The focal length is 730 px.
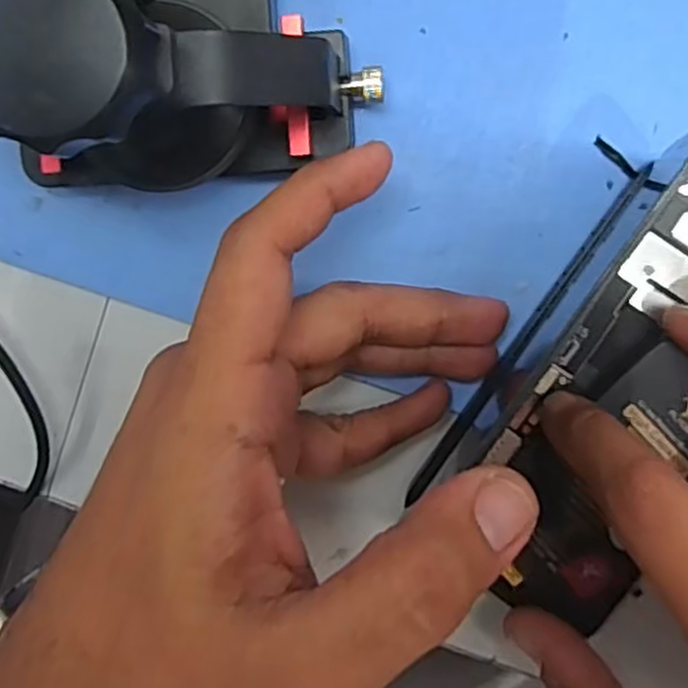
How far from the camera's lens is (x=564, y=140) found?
234 millimetres

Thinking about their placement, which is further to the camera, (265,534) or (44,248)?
(44,248)

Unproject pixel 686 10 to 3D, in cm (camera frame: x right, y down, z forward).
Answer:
(11.2, -10.9, 22.3)

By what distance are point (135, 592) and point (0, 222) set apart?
0.488 ft

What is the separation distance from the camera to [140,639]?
0.561ft

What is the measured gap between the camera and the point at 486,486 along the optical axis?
17.5 centimetres

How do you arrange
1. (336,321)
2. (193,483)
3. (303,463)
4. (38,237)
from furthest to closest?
(38,237), (303,463), (336,321), (193,483)

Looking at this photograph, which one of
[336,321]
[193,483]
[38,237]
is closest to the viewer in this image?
[193,483]

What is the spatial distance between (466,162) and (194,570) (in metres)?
0.148

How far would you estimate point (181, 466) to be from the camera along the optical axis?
0.544 ft

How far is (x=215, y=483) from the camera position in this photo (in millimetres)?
165

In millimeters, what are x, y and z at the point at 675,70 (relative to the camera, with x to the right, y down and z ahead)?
(108, -90, 227)

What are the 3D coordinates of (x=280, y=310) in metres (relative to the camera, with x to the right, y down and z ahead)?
(-0.016, -0.010, 0.182)

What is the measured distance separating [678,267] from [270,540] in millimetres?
150

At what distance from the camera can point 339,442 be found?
9.01 inches

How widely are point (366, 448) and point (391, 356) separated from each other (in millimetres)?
28

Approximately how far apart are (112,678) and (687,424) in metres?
0.172

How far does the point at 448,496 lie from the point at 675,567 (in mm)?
59

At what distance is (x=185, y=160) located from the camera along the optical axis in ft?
0.684

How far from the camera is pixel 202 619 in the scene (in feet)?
0.542

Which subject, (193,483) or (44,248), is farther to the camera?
(44,248)

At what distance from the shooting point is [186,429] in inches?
6.60

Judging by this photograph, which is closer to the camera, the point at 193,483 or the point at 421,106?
the point at 193,483
